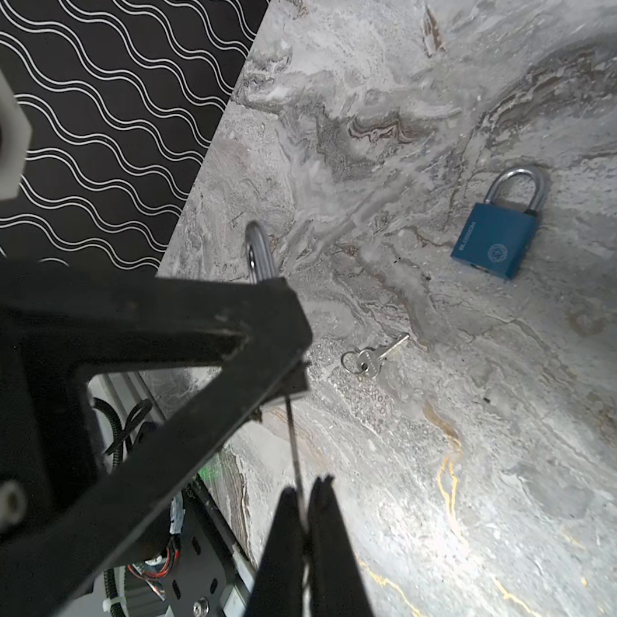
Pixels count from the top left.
Quick one: is the padlock seen at (496, 240) under 2 in wide? True or false?
True.
